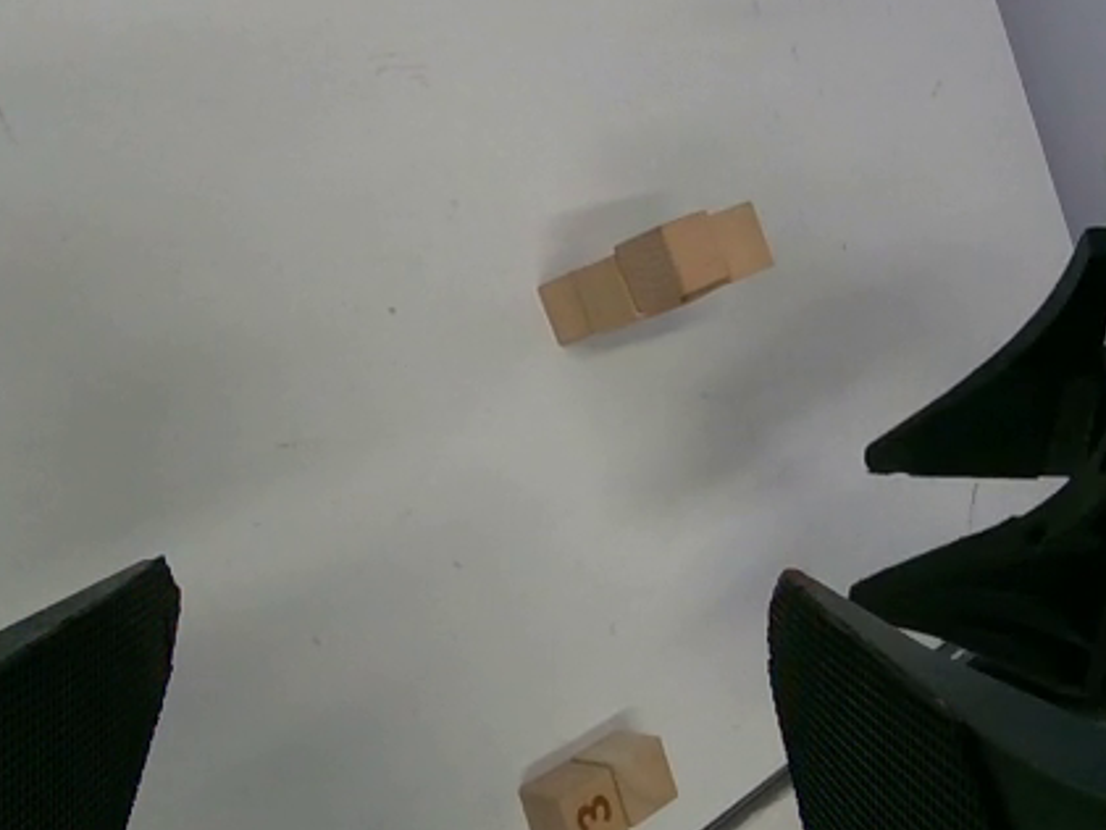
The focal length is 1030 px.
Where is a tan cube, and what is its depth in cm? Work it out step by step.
Location: (576, 812)
Opposite edges: (531, 828), (617, 796)
Span in the image = √((617 − 531)² + (828 − 796)²) = 92 px
Real span ≈ 3.9 cm
Distance from the camera = focal length × real span ÷ span in the image = 1030 × 3.9 ÷ 92 = 43.7 cm
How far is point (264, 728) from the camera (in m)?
0.385
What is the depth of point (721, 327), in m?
0.554
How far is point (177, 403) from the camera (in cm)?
38.4
